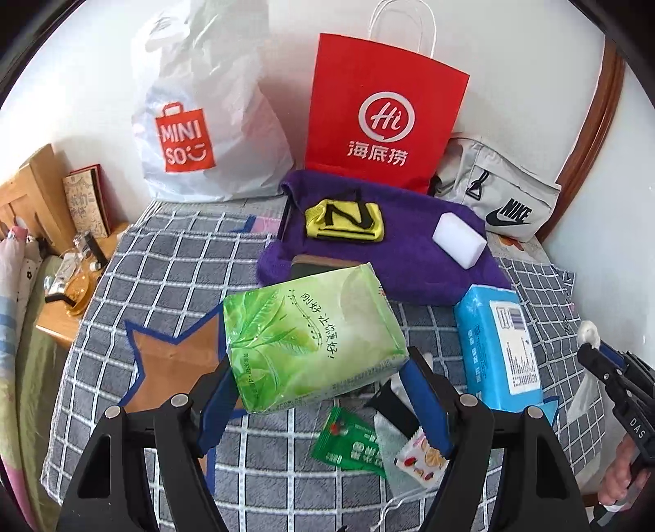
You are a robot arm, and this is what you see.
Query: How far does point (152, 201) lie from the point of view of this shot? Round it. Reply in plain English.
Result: I'd say 0.35 m.
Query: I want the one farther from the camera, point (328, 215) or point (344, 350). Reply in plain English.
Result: Point (328, 215) is deeper.
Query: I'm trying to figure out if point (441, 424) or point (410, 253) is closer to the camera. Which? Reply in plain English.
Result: The closer one is point (441, 424).
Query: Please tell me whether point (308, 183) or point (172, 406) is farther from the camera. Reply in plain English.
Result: That's point (308, 183).
